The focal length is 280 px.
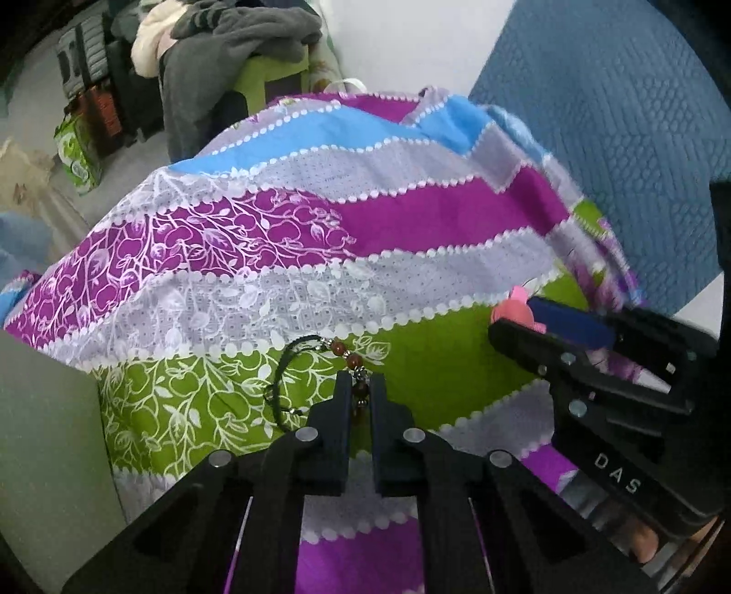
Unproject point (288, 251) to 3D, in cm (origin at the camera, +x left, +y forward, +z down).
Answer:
(4.4, 17.1, -3.5)

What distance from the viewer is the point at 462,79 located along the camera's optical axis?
311mm

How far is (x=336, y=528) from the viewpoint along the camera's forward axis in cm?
10.1

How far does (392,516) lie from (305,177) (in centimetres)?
23.0

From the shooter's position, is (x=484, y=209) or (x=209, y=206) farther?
(x=484, y=209)

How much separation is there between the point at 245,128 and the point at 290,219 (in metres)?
0.14

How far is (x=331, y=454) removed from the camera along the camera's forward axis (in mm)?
70

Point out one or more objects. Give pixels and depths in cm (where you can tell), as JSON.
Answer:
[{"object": "clip", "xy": [514, 311], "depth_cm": 13.4}, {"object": "pale flat panel", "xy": [46, 434]}, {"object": "striped cloth", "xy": [411, 210], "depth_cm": 20.3}]

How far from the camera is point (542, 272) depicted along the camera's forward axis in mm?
186

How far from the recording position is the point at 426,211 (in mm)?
204

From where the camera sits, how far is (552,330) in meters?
0.13

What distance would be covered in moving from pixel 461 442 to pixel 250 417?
0.354 ft

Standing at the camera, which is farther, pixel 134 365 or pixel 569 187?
pixel 569 187

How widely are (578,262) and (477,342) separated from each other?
0.418 ft

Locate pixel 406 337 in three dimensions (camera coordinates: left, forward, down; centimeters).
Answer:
(-2.7, 15.6, 1.7)

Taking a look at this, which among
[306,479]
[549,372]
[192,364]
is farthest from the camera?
[192,364]

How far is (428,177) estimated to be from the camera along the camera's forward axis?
0.22 metres

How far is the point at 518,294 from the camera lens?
14.2 cm
